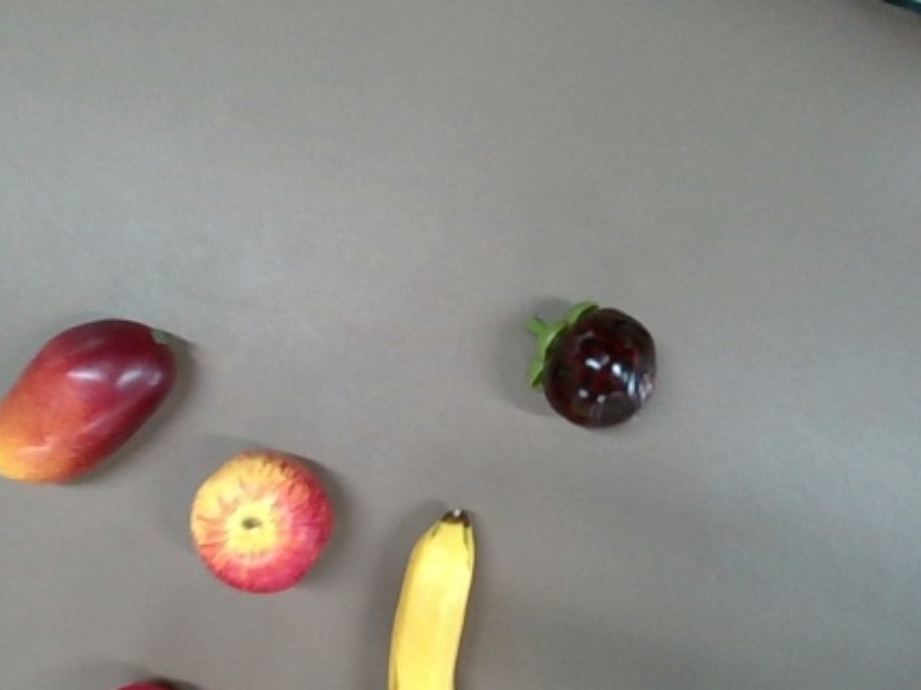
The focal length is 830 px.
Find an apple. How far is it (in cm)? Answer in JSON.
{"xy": [261, 520], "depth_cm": 42.2}
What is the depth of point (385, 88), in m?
0.46
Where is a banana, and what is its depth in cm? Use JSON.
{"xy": [430, 678], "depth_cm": 44.4}
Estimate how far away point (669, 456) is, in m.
0.46
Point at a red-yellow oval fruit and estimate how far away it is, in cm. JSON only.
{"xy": [77, 398], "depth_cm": 43.1}
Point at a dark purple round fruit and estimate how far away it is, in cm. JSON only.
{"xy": [592, 368], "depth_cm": 41.3}
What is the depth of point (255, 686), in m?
0.50
